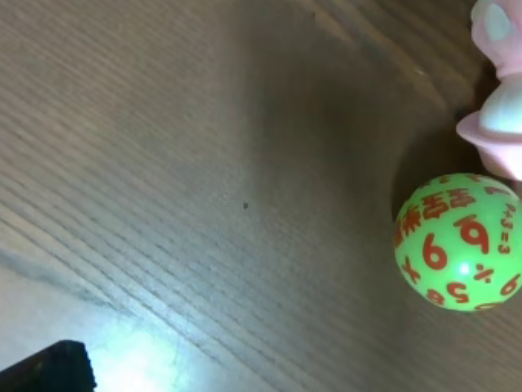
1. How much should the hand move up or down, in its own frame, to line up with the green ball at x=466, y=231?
35mm down.
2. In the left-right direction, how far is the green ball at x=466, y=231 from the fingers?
63mm right.
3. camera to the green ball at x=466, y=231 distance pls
211mm.
